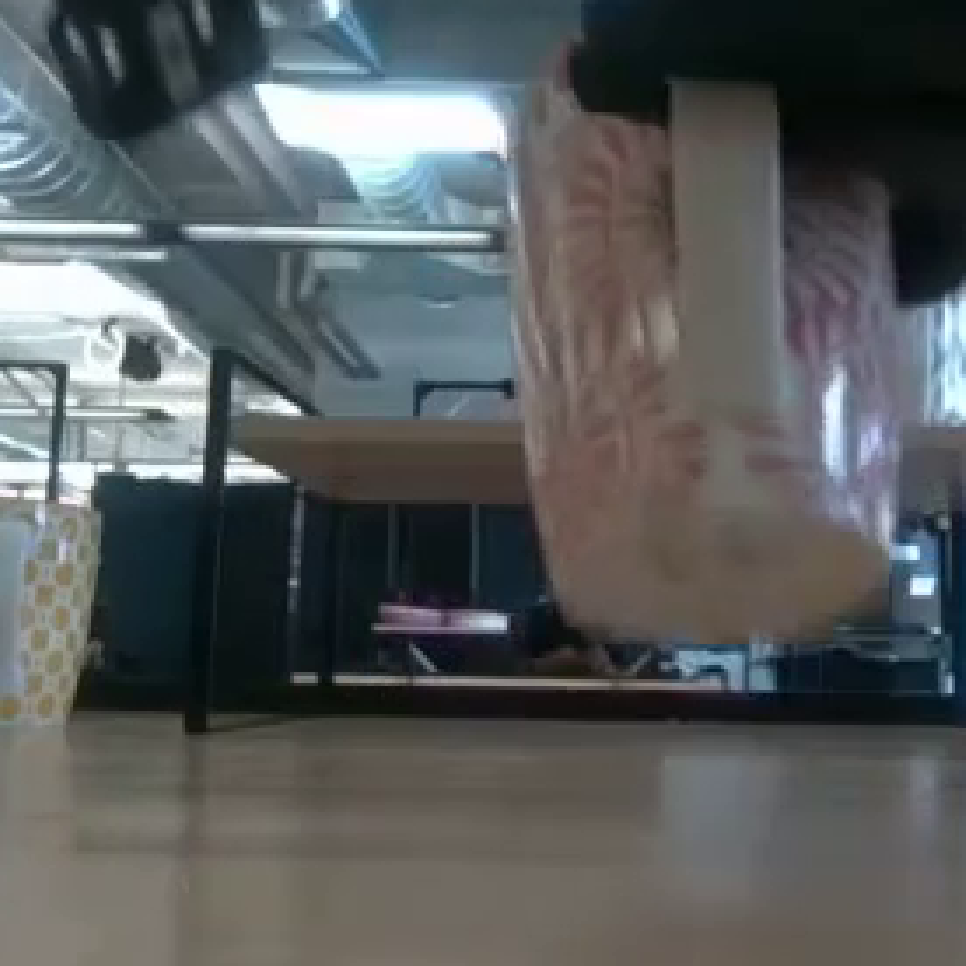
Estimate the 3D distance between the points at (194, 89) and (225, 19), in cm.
3.0
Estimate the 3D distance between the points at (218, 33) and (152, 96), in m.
0.031
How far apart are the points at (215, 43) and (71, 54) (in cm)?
5.5
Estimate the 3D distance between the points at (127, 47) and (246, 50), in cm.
3.3
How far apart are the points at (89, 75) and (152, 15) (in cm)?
2.5
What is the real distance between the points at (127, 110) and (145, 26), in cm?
2.3
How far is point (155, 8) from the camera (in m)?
0.304
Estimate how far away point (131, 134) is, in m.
0.316
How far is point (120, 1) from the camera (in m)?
0.280
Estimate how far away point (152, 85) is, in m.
0.322
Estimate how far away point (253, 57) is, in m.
0.333
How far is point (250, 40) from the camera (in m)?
0.337
